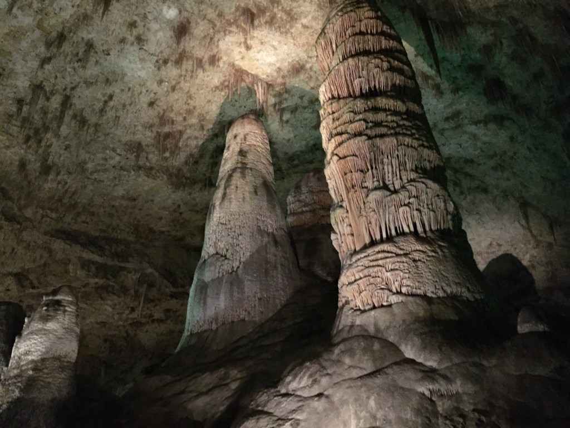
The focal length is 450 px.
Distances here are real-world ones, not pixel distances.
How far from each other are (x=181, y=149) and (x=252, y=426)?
8.06m

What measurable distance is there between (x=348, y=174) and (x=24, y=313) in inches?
202

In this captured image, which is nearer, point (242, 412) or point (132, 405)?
point (242, 412)

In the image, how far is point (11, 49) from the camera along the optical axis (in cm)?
831

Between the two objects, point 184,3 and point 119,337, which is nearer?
point 184,3

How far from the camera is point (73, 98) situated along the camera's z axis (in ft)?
30.8

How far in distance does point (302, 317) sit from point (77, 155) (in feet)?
23.9

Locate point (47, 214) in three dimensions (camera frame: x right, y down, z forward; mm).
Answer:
(-5912, 21, 11227)

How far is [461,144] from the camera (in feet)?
34.9

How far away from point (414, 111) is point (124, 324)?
9.55 meters

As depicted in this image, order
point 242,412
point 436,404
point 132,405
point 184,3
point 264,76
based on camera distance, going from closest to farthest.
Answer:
point 436,404 → point 242,412 → point 132,405 → point 184,3 → point 264,76

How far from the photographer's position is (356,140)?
5.29 m

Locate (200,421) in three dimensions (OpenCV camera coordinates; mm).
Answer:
(-877, 2150, 4688)

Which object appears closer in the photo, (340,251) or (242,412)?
(242,412)

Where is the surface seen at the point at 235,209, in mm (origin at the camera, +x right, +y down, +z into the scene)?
(-823, -69, 7449)

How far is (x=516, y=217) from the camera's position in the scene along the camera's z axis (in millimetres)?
10797

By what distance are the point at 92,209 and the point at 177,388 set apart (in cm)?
778

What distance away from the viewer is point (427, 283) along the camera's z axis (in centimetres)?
422

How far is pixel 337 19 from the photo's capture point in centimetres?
643

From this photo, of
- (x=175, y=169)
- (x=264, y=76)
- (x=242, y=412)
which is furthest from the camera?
(x=175, y=169)

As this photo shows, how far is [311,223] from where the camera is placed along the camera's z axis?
8945 mm

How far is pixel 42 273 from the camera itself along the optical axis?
36.5 feet

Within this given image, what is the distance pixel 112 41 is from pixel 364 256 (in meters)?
6.63
